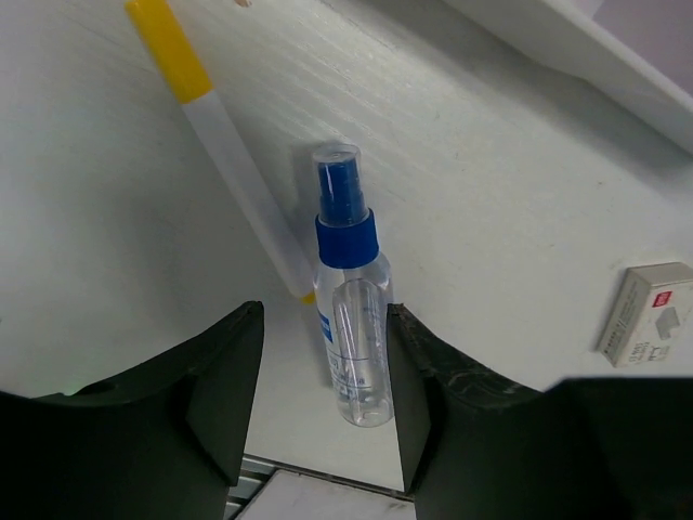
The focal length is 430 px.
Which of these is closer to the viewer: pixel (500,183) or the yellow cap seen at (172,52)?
the yellow cap seen at (172,52)

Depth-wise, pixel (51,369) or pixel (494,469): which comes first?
pixel (494,469)

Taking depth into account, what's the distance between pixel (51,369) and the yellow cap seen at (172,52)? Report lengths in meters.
0.159 m

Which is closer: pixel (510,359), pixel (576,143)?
pixel (576,143)

